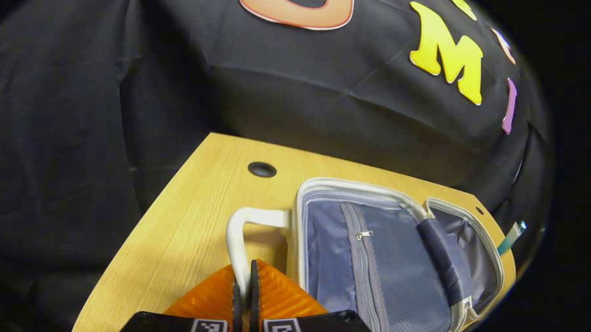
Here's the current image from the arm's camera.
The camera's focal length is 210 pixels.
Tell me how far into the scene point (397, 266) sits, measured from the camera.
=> I'd estimate 0.18 metres.
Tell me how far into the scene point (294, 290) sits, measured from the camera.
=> I'd estimate 0.10 metres.
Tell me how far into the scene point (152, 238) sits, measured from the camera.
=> I'd estimate 0.16 metres.
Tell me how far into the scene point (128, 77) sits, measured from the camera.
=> I'd estimate 0.31 metres.
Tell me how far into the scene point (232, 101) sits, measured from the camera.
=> I'd estimate 0.42 metres.
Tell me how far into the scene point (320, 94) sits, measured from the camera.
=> I'd estimate 0.44 metres.
